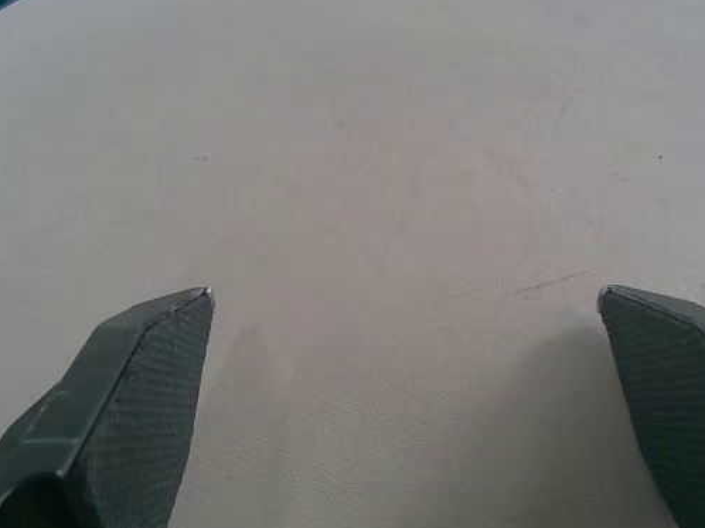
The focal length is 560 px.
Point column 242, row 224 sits 144 mm from the camera.
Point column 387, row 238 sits 133 mm from the camera.
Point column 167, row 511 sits 76 mm from the camera.
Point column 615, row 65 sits 170 mm from the camera.
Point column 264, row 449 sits 99 mm from the camera.
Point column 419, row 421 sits 98 mm from the camera.
